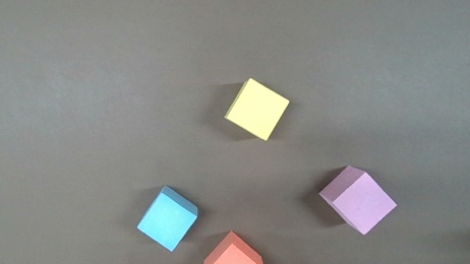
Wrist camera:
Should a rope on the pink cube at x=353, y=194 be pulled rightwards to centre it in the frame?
no

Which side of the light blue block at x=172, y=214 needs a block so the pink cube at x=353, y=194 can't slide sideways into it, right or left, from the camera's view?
right

